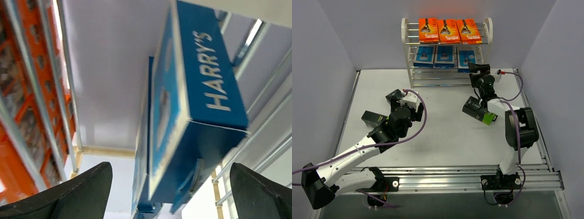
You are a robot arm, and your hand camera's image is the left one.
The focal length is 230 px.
Measured sideways from the fingers, the position of the rods located at (287, 142) is 18.3 cm to the right.
Along the tool axis, the rods located at (287, 142) sits beyond the tool tip by 13.5 cm.
